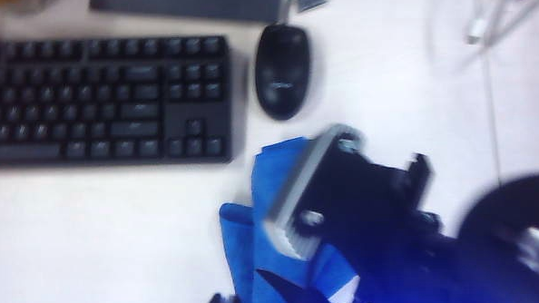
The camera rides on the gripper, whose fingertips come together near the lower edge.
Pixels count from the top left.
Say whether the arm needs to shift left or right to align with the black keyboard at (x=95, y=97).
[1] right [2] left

2

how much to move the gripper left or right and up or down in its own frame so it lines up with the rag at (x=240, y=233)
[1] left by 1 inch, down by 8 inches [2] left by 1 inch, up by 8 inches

1

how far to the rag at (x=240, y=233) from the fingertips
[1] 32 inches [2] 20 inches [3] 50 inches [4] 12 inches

4

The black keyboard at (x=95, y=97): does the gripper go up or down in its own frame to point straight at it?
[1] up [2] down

2

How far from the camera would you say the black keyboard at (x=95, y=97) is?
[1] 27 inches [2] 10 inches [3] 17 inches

3

